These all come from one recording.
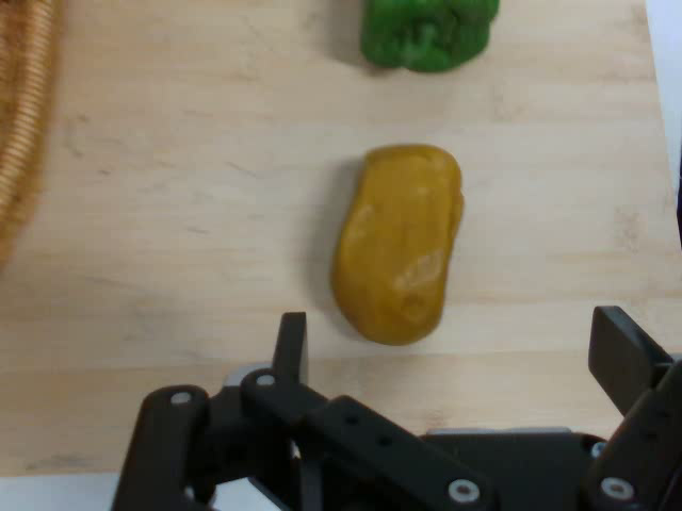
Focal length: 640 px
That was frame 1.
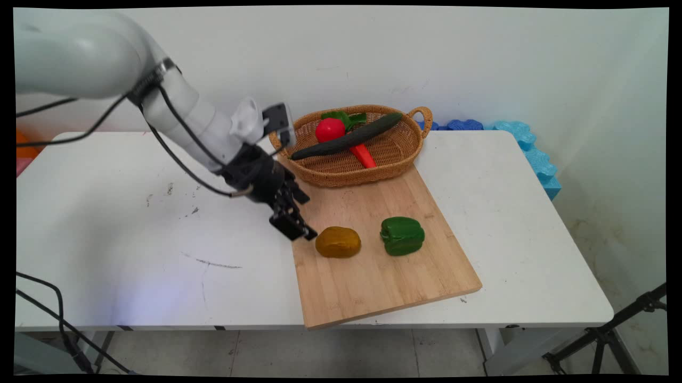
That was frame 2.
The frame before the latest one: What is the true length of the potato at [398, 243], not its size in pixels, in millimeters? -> About 92 mm.
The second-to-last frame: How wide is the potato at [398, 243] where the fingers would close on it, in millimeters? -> Maybe 50 mm.
